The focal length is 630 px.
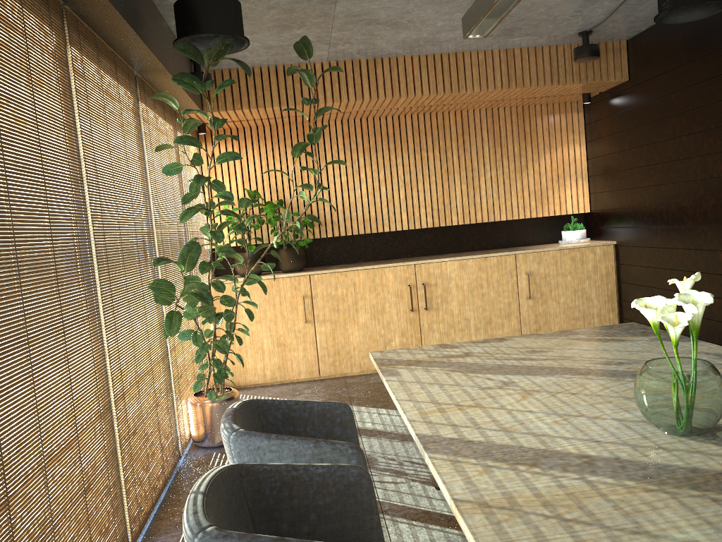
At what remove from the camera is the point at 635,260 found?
23.4ft

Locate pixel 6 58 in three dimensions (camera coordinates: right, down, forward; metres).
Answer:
(-1.47, -0.88, 2.59)

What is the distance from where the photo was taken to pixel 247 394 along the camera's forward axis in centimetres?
698

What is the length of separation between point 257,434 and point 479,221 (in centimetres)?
582

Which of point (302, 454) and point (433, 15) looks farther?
point (433, 15)

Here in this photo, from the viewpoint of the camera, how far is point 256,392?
7000 millimetres

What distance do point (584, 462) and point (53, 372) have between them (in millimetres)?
2217

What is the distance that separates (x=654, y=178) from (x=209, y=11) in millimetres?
4865

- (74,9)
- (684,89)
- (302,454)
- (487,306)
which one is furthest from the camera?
(487,306)

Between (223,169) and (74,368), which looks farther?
(223,169)

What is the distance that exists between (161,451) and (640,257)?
5434mm

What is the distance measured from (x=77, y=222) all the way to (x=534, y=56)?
209 inches

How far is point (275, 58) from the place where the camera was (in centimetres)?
627

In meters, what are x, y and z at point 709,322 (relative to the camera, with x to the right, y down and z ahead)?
(3.31, 0.48, 5.93)

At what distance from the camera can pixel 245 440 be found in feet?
8.73

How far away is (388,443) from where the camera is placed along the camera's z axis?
5.00m

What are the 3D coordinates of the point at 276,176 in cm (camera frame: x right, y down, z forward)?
(-108, -120, 792)

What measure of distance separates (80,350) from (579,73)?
5923 millimetres

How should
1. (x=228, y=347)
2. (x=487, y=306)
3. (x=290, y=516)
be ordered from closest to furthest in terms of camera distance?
(x=290, y=516), (x=228, y=347), (x=487, y=306)

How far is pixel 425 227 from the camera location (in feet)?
26.0

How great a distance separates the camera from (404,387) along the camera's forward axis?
312 cm

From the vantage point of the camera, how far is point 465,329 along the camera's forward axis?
7.45m

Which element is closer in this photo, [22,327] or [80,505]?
[22,327]
